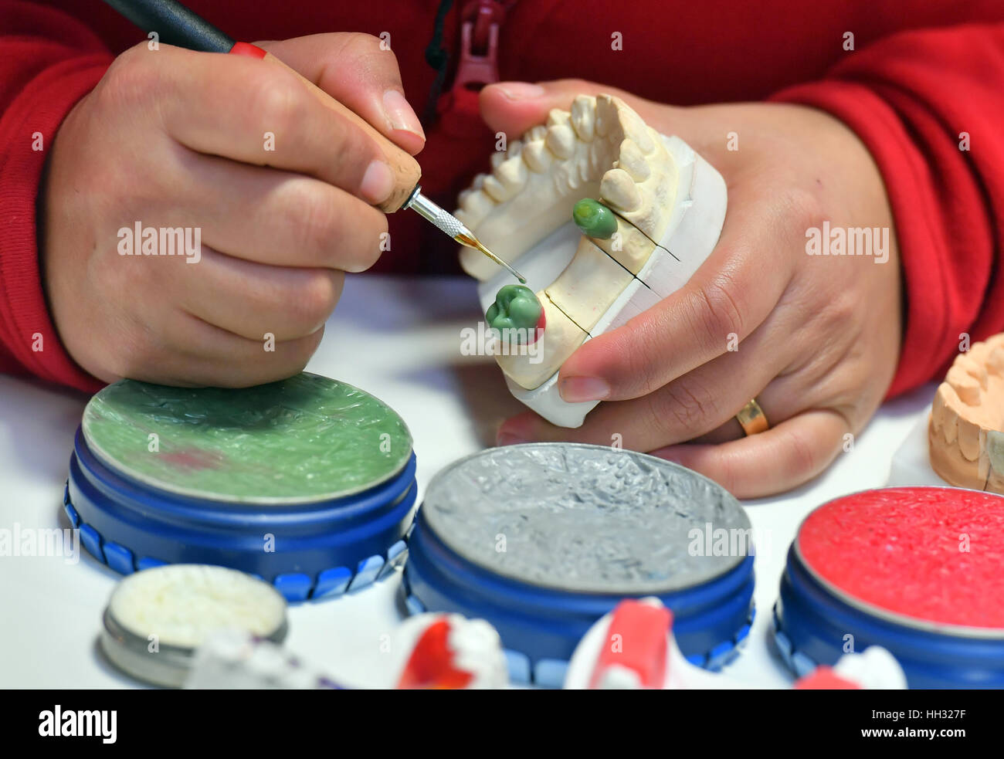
> Judging from the image, how far is the container of grey wax @ (581, 551) from the container of white wax @ (184, 617) (cm)?
8.0
> Depth to the container of green wax @ (244, 481), please. Use cm.
32.9
> From the camera's point of view, which is nearer: the container of white wax @ (184, 617) or the point at (673, 413)?
container of white wax @ (184, 617)
